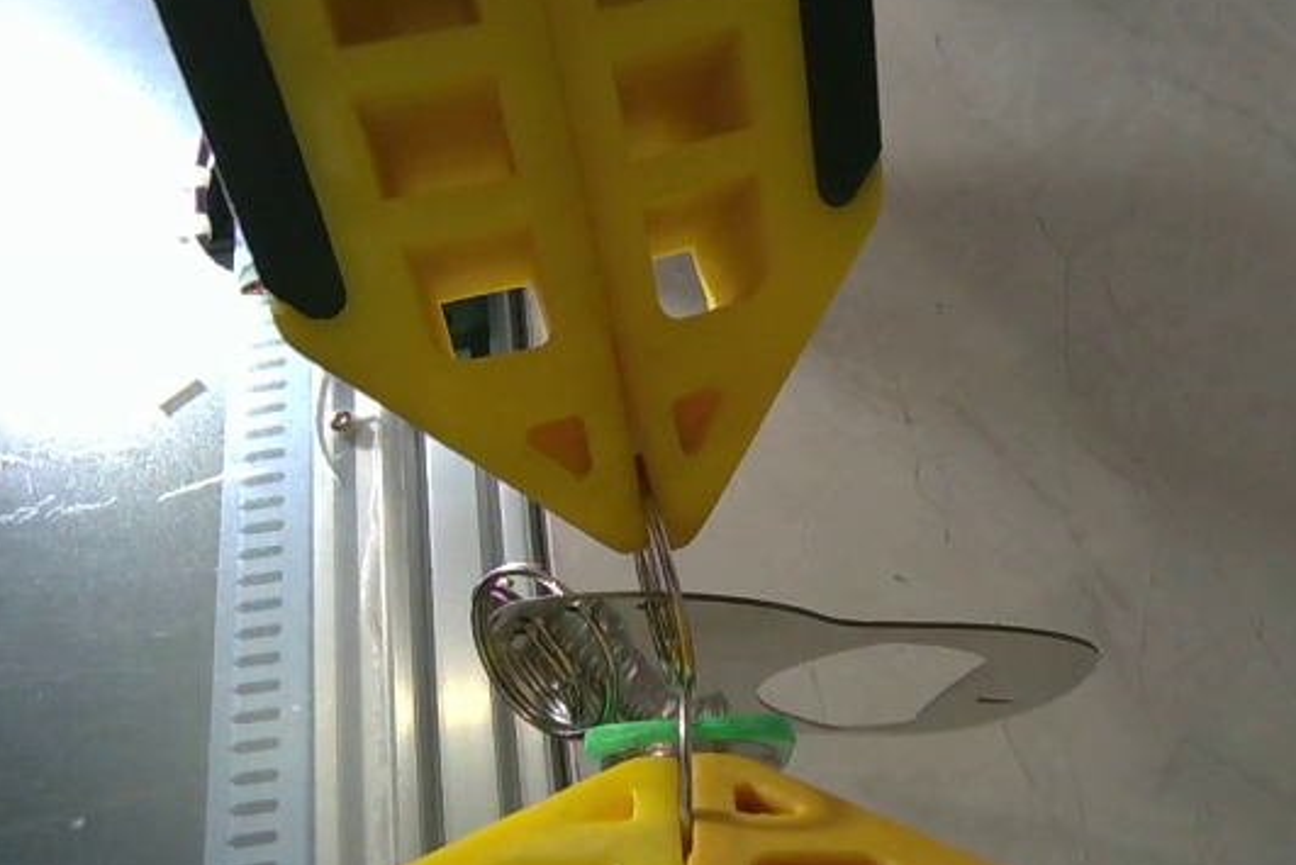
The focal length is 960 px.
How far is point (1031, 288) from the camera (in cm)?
40.5
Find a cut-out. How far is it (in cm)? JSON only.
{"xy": [939, 671], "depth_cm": 34.9}
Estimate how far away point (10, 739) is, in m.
0.368
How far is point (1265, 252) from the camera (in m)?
0.401
